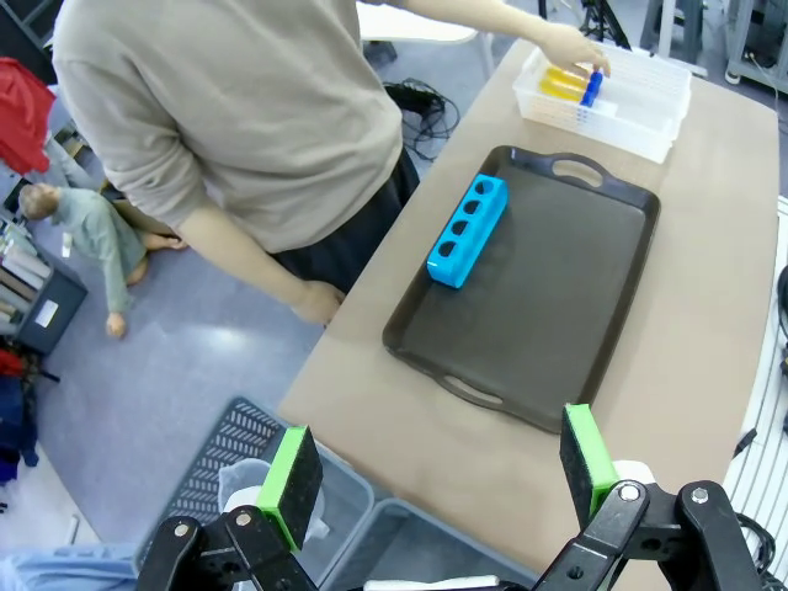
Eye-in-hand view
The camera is 0.568 metres above the table.
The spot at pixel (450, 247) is 0.049 metres above the table.
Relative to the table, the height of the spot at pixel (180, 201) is 0.229 metres.
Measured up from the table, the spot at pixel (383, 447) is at 0.000 metres.
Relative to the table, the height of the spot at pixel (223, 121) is 0.296 metres.
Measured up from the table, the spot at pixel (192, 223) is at 0.184 metres.
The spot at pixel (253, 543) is 0.480 metres above the table.
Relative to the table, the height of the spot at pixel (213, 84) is 0.342 metres.
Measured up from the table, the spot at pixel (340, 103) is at 0.204 metres.
